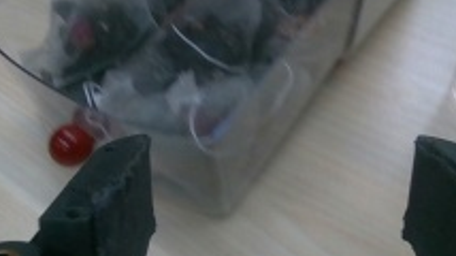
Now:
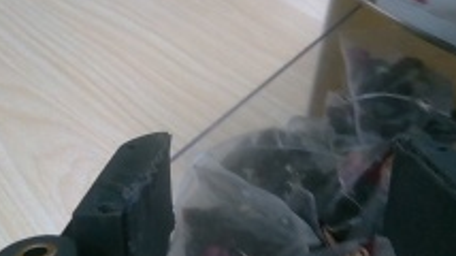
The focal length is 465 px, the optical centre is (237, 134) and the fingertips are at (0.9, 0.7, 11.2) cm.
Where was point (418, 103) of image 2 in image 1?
out of view
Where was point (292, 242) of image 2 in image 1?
[145, 25]
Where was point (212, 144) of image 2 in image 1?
out of view
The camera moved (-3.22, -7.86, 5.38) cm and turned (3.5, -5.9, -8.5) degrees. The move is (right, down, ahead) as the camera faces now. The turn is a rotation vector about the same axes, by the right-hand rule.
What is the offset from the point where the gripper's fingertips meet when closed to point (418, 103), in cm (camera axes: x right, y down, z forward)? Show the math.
Same point in image 1: out of view, so can't triangulate
Estimated depth ≈ 18.5 cm
Right of the camera = (x - centre x) * depth / focal length = (418 - 237) * 18.5 / 465 = 7.2 cm
Down from the camera = (y - centre y) * depth / focal length = (103 - 134) * 18.5 / 465 = -1.2 cm
Offset = (right, down, depth) - fingertips = (7.2, -1.2, 18.5) - (0.9, 0.7, 11.2) = (6.3, -1.9, 7.3) cm
Would the fingertips close on that exact spot? no
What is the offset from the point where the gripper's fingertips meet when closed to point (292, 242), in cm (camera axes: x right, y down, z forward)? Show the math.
Same point in image 1: (145, 25)
Lens distortion: small
With the camera's turn undone = (145, 25) rotated by (-3.5, 5.9, 8.5) degrees = (209, 47)
Disparity in y = 47 - 242 = -195 px
Pixels from centre = 47 - 134 = -87 px
Depth = (focal length * move down - pixels from centre * move ahead) / disparity = (465 * (-7.86) - (-87) * 5.38) / (-195) = (-3654.9 - (-468.06)) / (-195) = -3186.84 / (-195) = 16.3 cm
Right of the camera = (x - centre x) * depth / focal length = (292 - 237) * 16.3 / 465 = 1.9 cm
Down from the camera = (y - centre y) * depth / focal length = (242 - 134) * 16.3 / 465 = 3.8 cm
Offset = (right, down, depth) - fingertips = (1.9, 3.8, 16.3) - (0.9, 0.7, 11.2) = (1.0, 3.1, 5.1) cm
Would the fingertips close on that exact spot? no
